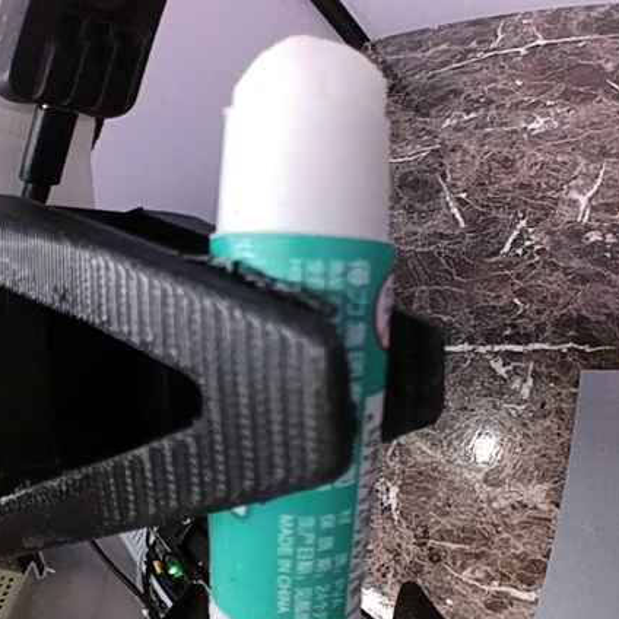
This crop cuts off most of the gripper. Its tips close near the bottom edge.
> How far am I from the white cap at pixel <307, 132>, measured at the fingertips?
Something like 8.7 centimetres.
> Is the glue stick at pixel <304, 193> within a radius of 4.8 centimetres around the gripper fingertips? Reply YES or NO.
NO.
